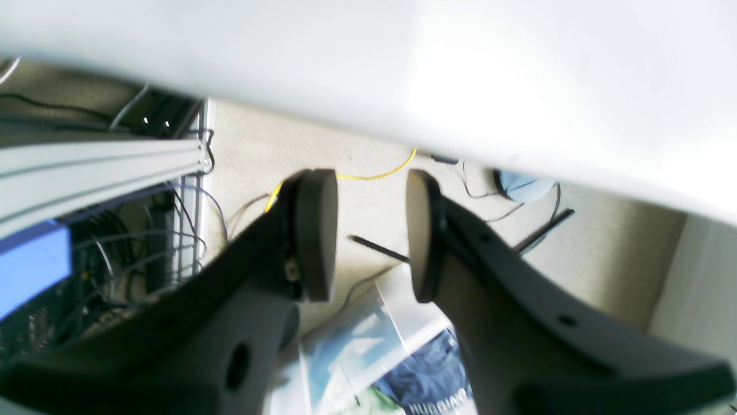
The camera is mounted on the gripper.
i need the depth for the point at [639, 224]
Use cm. roughly 118.6 cm
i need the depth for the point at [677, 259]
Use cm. roughly 120.8 cm
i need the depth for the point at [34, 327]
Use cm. roughly 54.1 cm
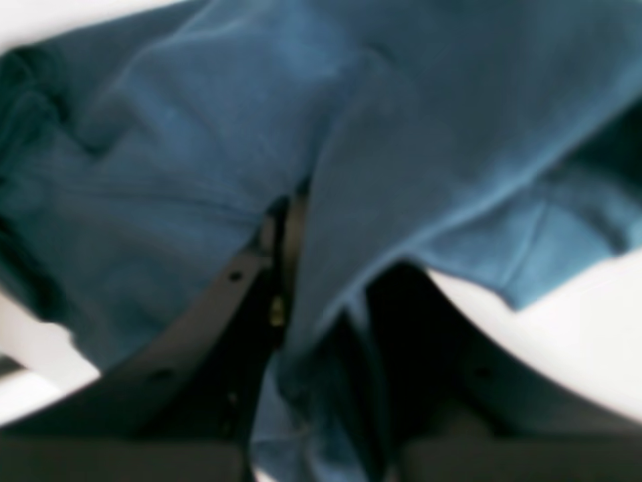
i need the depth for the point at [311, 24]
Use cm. roughly 11.6 cm
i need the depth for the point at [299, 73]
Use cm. roughly 11.7 cm
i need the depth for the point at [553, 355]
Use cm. roughly 11.9 cm
